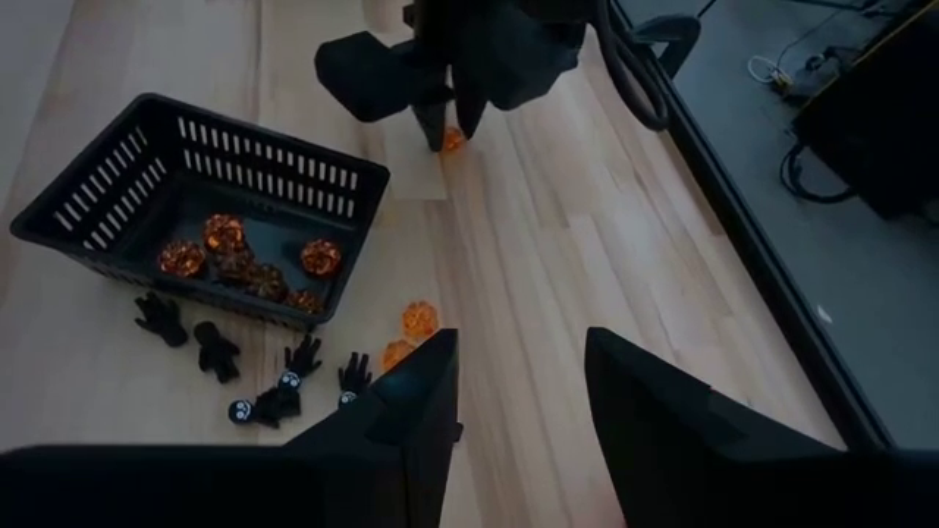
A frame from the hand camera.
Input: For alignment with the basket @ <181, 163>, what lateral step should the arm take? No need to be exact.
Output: Estimate: 20cm to the left.
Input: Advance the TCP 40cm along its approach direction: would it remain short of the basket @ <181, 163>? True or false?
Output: False
